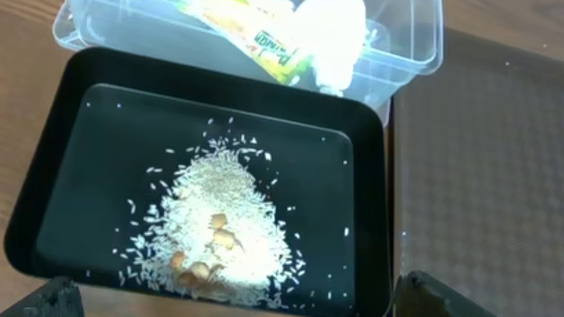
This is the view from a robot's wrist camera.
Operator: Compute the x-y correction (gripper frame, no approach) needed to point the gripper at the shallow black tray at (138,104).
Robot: 8.5 cm to the left; 7.2 cm down.
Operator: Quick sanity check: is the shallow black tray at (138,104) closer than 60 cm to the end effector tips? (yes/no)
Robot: Yes.
